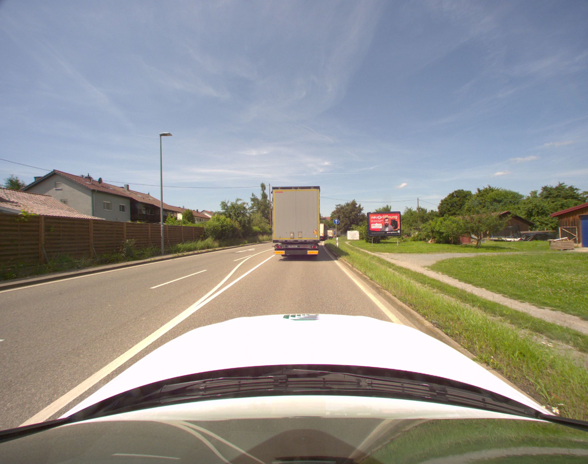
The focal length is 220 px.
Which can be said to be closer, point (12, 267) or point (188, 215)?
point (12, 267)

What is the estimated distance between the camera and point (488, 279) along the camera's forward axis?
7.88m

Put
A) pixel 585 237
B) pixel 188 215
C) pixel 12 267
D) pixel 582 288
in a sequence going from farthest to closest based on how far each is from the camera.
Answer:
pixel 188 215
pixel 585 237
pixel 12 267
pixel 582 288

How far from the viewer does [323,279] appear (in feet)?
23.1

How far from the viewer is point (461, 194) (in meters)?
61.1

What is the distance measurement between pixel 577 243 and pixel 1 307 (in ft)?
129

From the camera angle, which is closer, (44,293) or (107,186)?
(44,293)

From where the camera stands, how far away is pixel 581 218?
73.4 feet

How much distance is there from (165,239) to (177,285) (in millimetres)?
10809

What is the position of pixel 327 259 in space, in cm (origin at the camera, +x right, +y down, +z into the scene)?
(161, 155, 1200)

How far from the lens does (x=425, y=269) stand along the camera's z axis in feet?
35.0

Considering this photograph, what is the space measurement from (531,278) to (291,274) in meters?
8.54

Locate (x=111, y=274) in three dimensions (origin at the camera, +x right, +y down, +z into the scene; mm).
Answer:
(-7100, 1649, 8378)

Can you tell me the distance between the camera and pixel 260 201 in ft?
180

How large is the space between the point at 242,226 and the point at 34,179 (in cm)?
2902

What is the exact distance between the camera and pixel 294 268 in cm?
941

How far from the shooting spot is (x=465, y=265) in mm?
10700

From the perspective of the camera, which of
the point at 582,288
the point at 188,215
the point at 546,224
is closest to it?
the point at 582,288

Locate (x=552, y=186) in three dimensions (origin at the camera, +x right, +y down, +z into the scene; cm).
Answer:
(5533, -959, 4792)

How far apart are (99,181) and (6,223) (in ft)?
110

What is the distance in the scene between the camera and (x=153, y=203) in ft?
132

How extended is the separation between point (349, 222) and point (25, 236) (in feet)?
151

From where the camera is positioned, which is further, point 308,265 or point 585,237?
point 585,237
